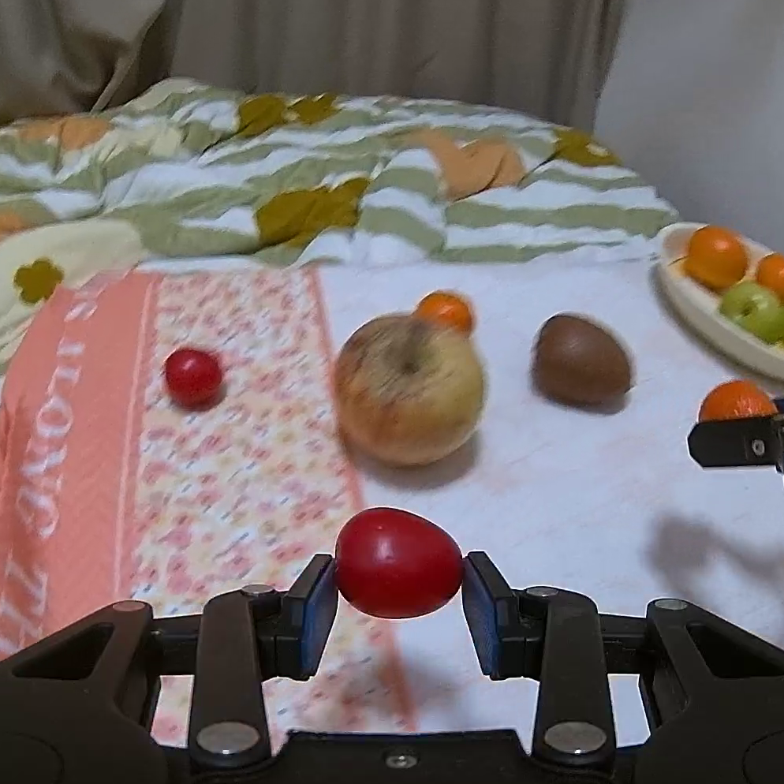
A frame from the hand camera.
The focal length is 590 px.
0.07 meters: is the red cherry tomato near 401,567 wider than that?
no

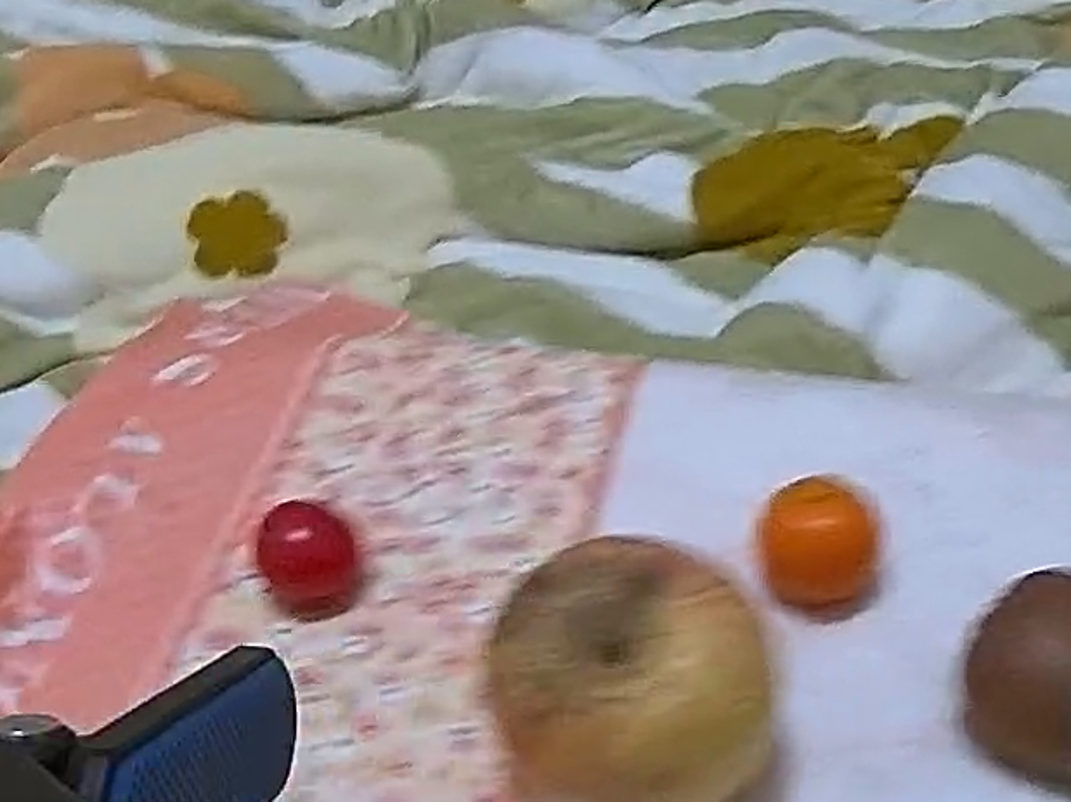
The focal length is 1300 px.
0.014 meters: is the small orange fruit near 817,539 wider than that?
yes

